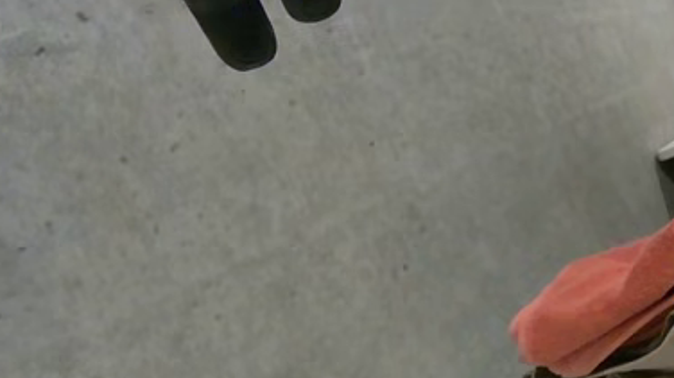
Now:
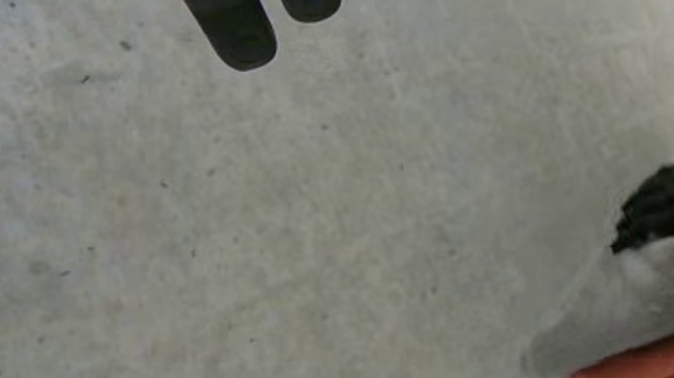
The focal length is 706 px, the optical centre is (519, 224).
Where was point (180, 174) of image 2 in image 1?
[141, 149]
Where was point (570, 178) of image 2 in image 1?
[544, 156]
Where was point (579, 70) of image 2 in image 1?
[553, 48]
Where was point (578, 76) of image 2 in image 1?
[551, 54]
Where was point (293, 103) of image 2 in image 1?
[258, 78]
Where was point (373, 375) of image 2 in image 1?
[343, 352]
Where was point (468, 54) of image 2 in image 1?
[440, 31]
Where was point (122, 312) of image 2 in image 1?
[83, 289]
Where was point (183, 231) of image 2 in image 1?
[145, 207]
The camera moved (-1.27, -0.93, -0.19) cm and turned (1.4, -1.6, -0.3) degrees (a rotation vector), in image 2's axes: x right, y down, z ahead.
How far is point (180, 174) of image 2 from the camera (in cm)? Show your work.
Match in image 1: (141, 149)
Lens distortion: small
Corrected for the turn = (141, 149) rotated by (-1.4, 1.6, 0.3) degrees = (167, 165)
Disparity in x = 167 - 180 = -13 px
Pixels from centre = 167 - 519 = -352 px
Depth = (focal length * move right - pixels from centre * move ahead) / disparity = (706 * (-1.27) - (-352) * (-0.19)) / (-13) = (-896.62 - 66.88) / (-13) = -963.5 / (-13) = 74.1 cm
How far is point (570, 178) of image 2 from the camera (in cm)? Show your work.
Match in image 1: (544, 156)
Lens distortion: small
Corrected for the turn = (544, 156) rotated by (-1.4, 1.6, 0.3) degrees = (564, 173)
Disparity in x = 564 - 570 = -6 px, too small to triangulate
Depth by eye: about 136.1 cm
